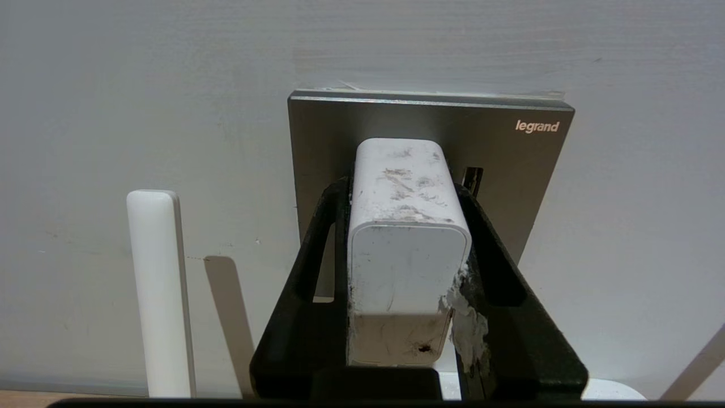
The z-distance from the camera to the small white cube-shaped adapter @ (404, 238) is 91 mm.
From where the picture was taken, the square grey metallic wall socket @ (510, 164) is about 124 mm away.
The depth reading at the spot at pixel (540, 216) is 143 mm.
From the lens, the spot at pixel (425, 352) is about 113 mm away.
